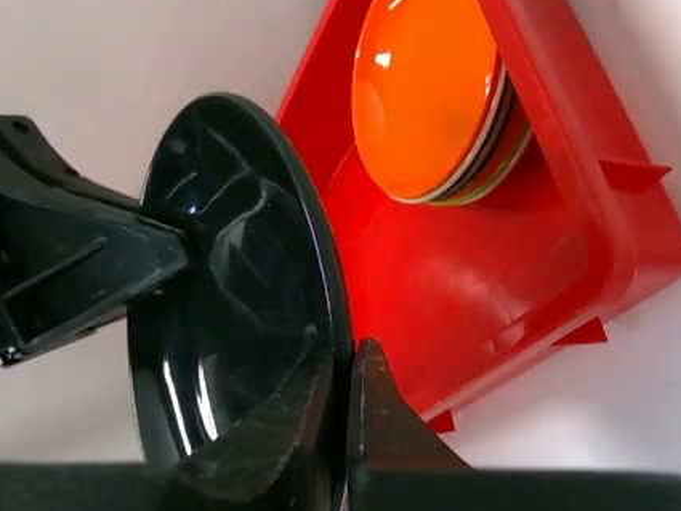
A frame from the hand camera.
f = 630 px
[INFO] the spot at pixel (359, 297) depth value (centimeters): 54.7
[INFO] depth to the black plate located at (231, 293) (centimeters): 20.1
[INFO] sensor-to-bin located at (550, 260) distance (centimeters): 34.2
[INFO] sensor-to-spot at pixel (471, 476) distance (centimeters): 3.3
[INFO] the orange plate located at (422, 69) depth estimate (centimeters): 37.7
